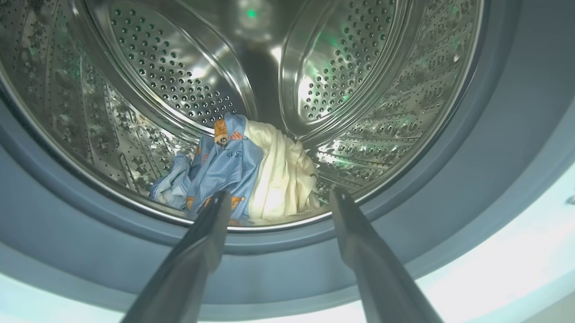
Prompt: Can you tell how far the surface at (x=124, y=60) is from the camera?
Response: 12.6 inches.

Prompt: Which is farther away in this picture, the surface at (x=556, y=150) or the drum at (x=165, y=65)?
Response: The drum at (x=165, y=65).

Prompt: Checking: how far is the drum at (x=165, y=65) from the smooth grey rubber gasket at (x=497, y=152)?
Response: 15.0 inches.

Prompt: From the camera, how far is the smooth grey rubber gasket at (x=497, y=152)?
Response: 5.3 inches.

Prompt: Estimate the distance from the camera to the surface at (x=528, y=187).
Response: 4.6 inches.

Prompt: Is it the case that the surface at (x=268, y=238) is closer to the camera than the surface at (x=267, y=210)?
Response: Yes.

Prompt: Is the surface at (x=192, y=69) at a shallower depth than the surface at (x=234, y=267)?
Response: No.

